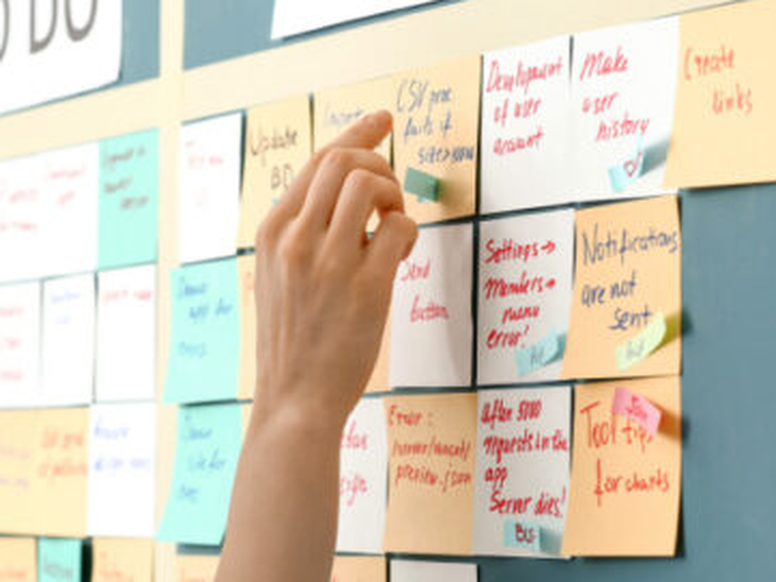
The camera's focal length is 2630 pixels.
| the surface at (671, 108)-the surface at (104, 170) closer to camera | the surface at (671, 108) |
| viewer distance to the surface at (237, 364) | 4.2 ft |
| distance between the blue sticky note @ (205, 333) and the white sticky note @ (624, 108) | 0.9 ft |
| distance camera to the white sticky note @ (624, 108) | 3.7 ft |
